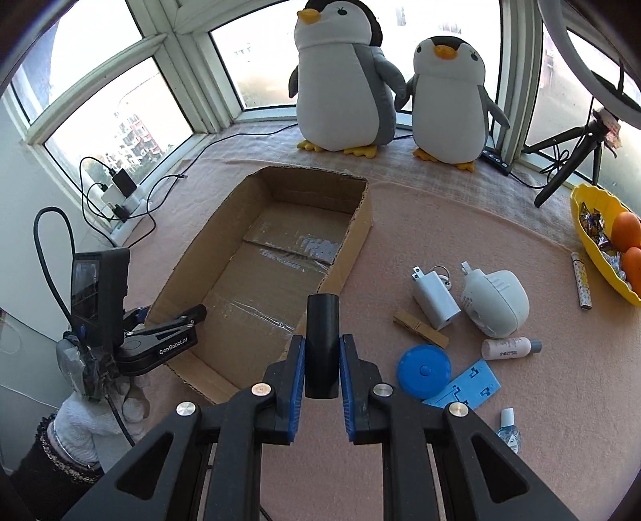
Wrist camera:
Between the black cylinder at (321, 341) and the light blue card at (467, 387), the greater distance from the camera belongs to the light blue card.
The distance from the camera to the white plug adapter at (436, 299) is 20 cm.
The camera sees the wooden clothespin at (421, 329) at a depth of 21 cm.
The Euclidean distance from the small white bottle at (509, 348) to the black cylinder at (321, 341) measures 19 cm.
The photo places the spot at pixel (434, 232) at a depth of 27 cm.
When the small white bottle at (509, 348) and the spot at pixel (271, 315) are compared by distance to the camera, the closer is the small white bottle at (509, 348).
